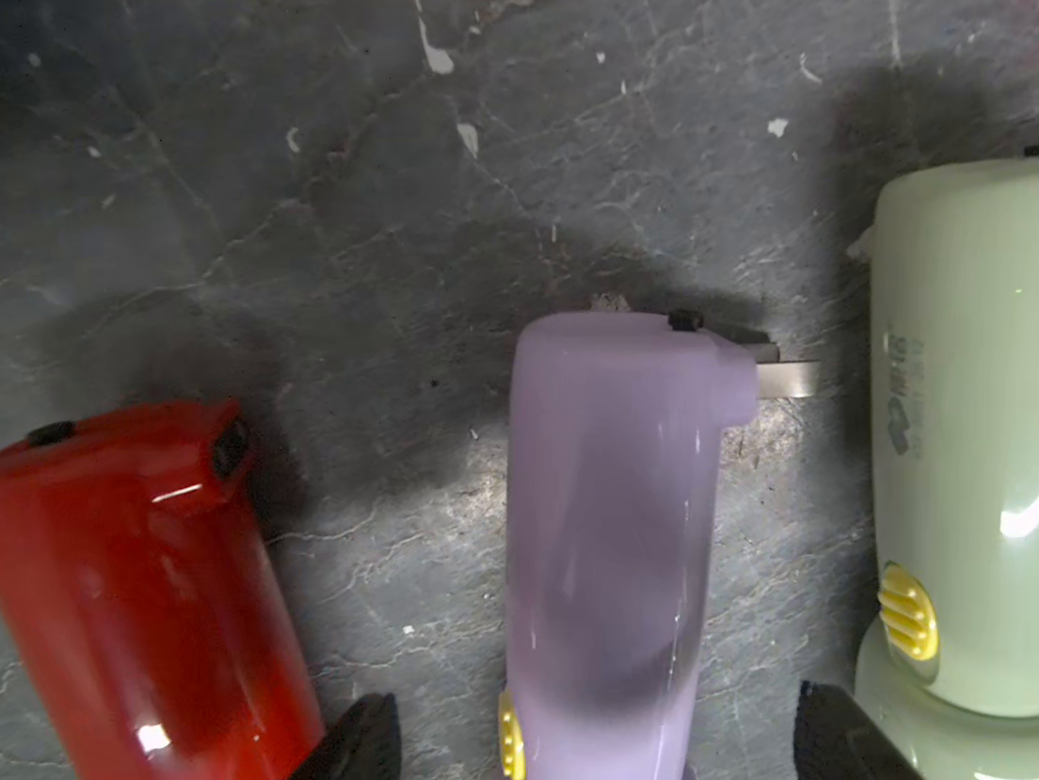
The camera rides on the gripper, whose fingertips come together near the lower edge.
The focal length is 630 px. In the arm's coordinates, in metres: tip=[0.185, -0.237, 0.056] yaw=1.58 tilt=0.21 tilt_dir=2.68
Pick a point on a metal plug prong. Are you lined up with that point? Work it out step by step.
Metal plug prong: at (778, 372)
Going straight down, the gripper lands at: (596, 692)
Error right in the image ≈ 0.040 m
Error up in the image ≈ 0.041 m
Image right, in the arm's axes = (cos(yaw), sin(yaw)) = (cos(1.58), sin(1.58)) = (-0.009, 1.000)
Image up, in the arm's axes = (-sin(yaw), cos(yaw)) = (-1.000, -0.009)
Move = error right · image right + error up · image up = 0.040 · (-0.009, 1.000) + 0.041 · (-1.000, -0.009) = (-0.041, 0.040) m
New position = tip + move = (0.185, -0.237) + (-0.041, 0.040) = (0.144, -0.197) m
Length of the move = √((-0.041)² + 0.040²) = 0.057 m
Lined up (within 0.02 m)? 0.057 ≥ 0.02, so no
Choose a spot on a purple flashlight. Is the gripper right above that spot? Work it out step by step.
Purple flashlight: at (608, 569)
Going straight down, the gripper lands at: (596, 692)
Error right in the image ≈ 0.002 m
Error up in the image ≈ 0.020 m
Image right, in the arm's axes = (cos(yaw), sin(yaw)) = (cos(1.58), sin(1.58)) = (-0.009, 1.000)
Image up, in the arm's axes = (-sin(yaw), cos(yaw)) = (-1.000, -0.009)
Move = error right · image right + error up · image up = 0.002 · (-0.009, 1.000) + 0.020 · (-1.000, -0.009) = (-0.020, 0.002) m
New position = tip + move = (0.185, -0.237) + (-0.020, 0.002) = (0.165, -0.235) m
Length of the move = √((-0.020)² + 0.002²) = 0.02010 m
Lined up (within 0.02 m)? 0.02010 ≥ 0.02, so no
